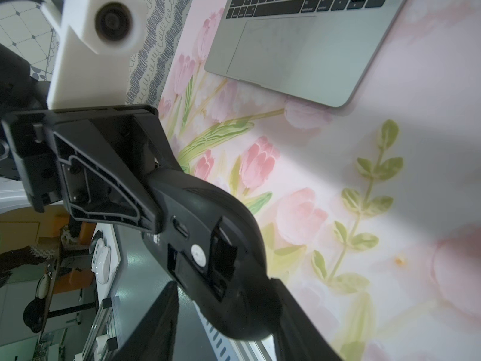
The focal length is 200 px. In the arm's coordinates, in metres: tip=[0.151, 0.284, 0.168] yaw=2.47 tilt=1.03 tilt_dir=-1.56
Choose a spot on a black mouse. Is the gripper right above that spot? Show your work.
Black mouse: pixel (201, 218)
Going straight down, the gripper lands at: (223, 291)
Error right in the image ≈ 0.004 m
Error up in the image ≈ 0.031 m
Image right, in the arm's axes = (cos(yaw), sin(yaw)) = (cos(2.47), sin(2.47)) = (-0.783, 0.622)
Image up, in the arm's axes = (-sin(yaw), cos(yaw)) = (-0.622, -0.783)
Move = error right * image right + error up * image up = 0.004 * (-0.783, 0.622) + 0.031 * (-0.622, -0.783) = (-0.022, -0.022) m
Goal = tip + move = (0.151, 0.284) + (-0.022, -0.022) = (0.129, 0.262) m
Length of the move = sqrt((-0.022)^2 + (-0.022)^2) = 0.031 m
Lined up (within 0.02 m)? 0.031 >= 0.02, so no
